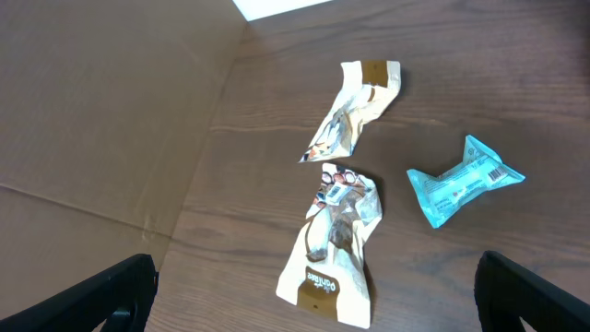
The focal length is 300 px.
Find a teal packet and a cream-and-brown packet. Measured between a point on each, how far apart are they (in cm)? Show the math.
Teal packet: at (480, 175), depth ≈ 37.7 cm
Cream-and-brown packet: at (371, 83), depth ≈ 49.3 cm
Offset across the image ≈ 18.4 cm
Depth offset = 49.3 − 37.7 = 11.6 cm
Straight-line distance = √(offset across the image² + depth offset²) = √(18.4² + 11.6²) = 21.8 cm
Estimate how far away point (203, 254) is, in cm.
57.3
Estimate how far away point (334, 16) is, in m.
0.678
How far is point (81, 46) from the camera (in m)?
0.472
